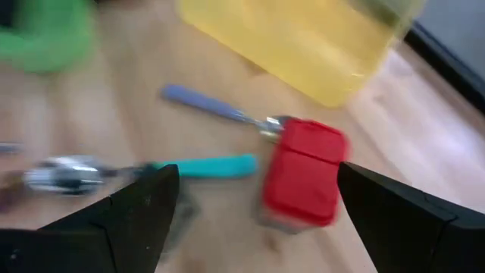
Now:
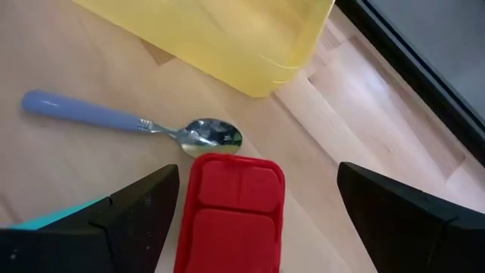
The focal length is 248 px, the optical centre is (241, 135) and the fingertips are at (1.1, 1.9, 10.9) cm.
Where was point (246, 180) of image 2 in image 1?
[321, 140]
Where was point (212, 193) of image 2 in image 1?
[297, 143]
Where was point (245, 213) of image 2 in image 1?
[319, 160]
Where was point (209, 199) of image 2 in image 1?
[294, 146]
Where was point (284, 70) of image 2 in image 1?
[352, 79]
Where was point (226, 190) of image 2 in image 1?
[307, 143]
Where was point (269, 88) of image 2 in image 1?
[340, 98]
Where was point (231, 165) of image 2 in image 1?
[311, 128]
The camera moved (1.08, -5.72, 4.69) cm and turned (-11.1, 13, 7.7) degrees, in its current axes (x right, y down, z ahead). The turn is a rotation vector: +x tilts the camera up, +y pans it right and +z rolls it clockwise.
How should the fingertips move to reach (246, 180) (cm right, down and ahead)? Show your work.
Match in image 1: (321, 140)
Lens distortion: small
With the camera's turn undone = (321, 140) rotated by (11.1, -13, -7.7) degrees = (260, 85)
Disparity in y = 85 − 180 = -95 px
Pixels from centre = 85 − 135 = -50 px
Depth = (focal length × move down − pixels from centre × move ahead) / disparity = (248 × (-5.72) − (-50) × 4.69) / (-95) = (-1418.56 − (-234.5)) / (-95) = -1184.06 / (-95) = 12.5 cm
Right of the camera = (x − centre x) × depth / focal length = (246 − 241) × 12.5 / 248 = 0.3 cm
Down from the camera = (y − centre y) × depth / focal length = (180 − 135) × 12.5 / 248 = 2.3 cm
From the fingertips = (right, down, depth) − fingertips = (0.3, 2.3, 12.5) − (1.1, 1.9, 10.9) = (-0.8, 0.4, 1.6) cm
Is that point where the fingertips would close? maybe
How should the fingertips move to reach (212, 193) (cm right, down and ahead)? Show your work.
Match in image 1: (297, 143)
Lens distortion: small
With the camera's turn undone = (297, 143) rotated by (11.1, -13, -7.7) degrees = (238, 91)
Disparity in y = 91 − 193 = -102 px
Pixels from centre = 91 − 135 = -44 px
Depth = (focal length × move down − pixels from centre × move ahead) / disparity = (248 × (-5.72) − (-44) × 4.69) / (-102) = (-1418.56 − (-206.36)) / (-102) = -1212.2 / (-102) = 11.9 cm
Right of the camera = (x − centre x) × depth / focal length = (212 − 241) × 11.9 / 248 = -1.4 cm
Down from the camera = (y − centre y) × depth / focal length = (193 − 135) × 11.9 / 248 = 2.8 cm
From the fingertips = (right, down, depth) − fingertips = (-1.4, 2.8, 11.9) − (1.1, 1.9, 10.9) = (-2.5, 0.9, 1.0) cm
Is that point where the fingertips would close? maybe
